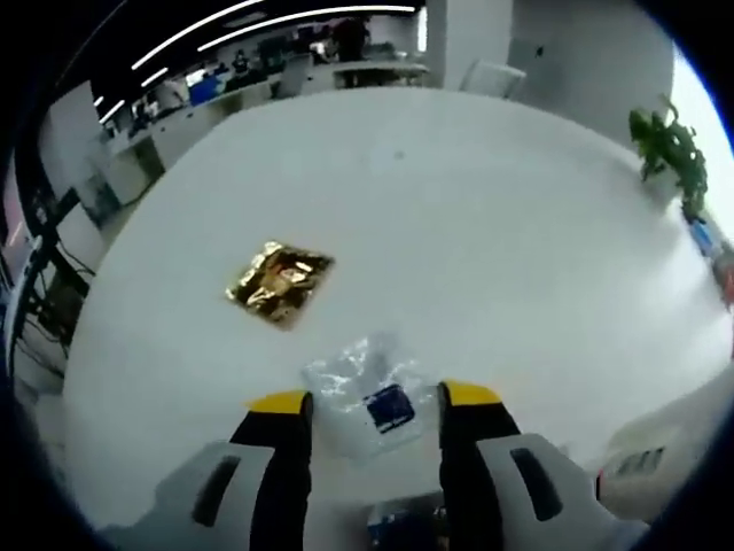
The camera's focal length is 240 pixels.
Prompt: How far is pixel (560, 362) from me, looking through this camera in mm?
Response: ~118 millimetres

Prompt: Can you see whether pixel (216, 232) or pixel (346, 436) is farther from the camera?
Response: pixel (216, 232)

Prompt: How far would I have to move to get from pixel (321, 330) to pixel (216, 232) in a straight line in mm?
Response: ~166 millimetres

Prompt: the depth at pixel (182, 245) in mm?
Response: ~206 millimetres

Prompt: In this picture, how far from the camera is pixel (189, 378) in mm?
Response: ~123 millimetres

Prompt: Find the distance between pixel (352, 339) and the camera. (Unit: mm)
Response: ~141 millimetres

